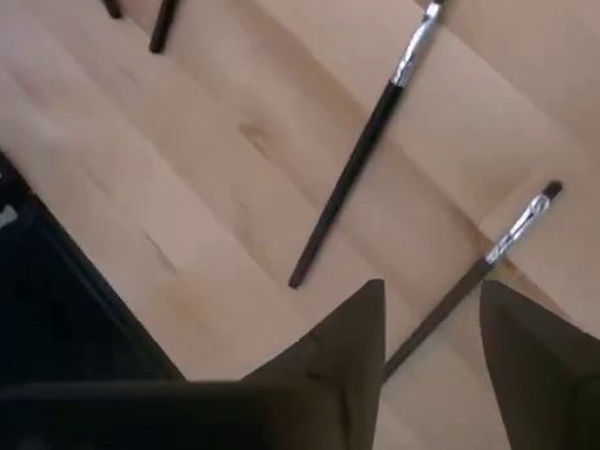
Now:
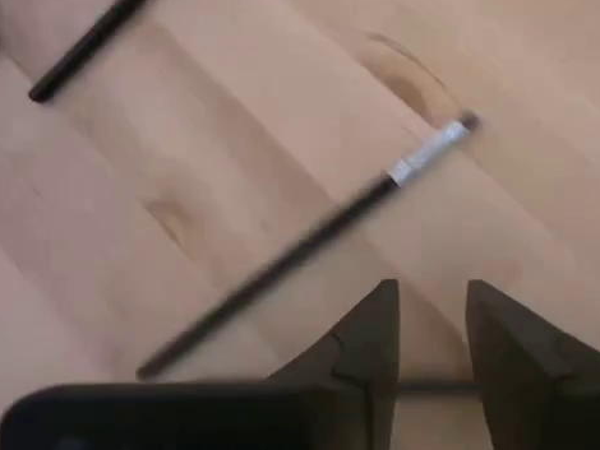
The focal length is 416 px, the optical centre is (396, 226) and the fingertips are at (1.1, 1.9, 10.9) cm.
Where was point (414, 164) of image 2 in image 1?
[406, 59]
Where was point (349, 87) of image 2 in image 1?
out of view
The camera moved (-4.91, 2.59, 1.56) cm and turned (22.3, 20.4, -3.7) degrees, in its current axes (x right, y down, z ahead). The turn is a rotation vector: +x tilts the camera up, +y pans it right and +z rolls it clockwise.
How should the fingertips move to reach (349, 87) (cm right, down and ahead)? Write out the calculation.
Match in image 1: out of view, so can't triangulate
Depth by eye: about 15.4 cm
Right of the camera = (x - centre x) * depth / focal length = (349 - 396) * 15.4 / 416 = -1.7 cm
Down from the camera = (y - centre y) * depth / focal length = (87 - 226) * 15.4 / 416 = -5.1 cm
From the fingertips = (right, down, depth) - fingertips = (-1.7, -5.1, 15.4) - (1.1, 1.9, 10.9) = (-2.8, -7.0, 4.5) cm
Is that point where the fingertips would close? no
